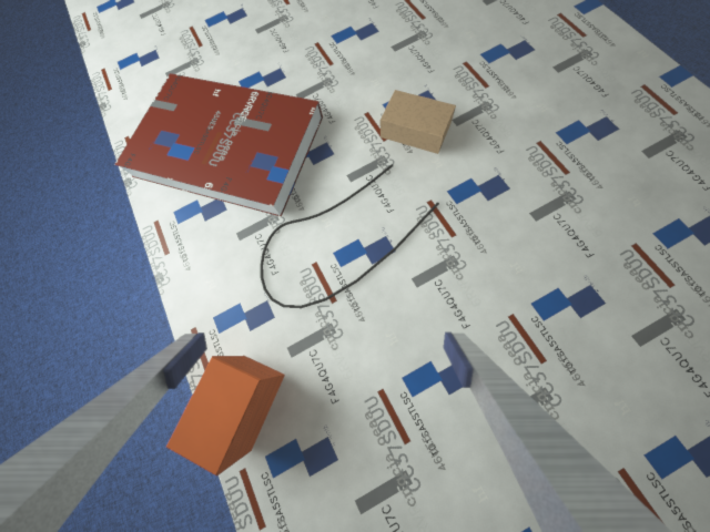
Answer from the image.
the book at <223, 142> depth estimate ... 39 cm
the block at <225, 412> ↔ the box at <416, 121> distance ... 38 cm
viewer distance to the box at <416, 121> ... 37 cm
point <115, 81> range from camera ... 49 cm
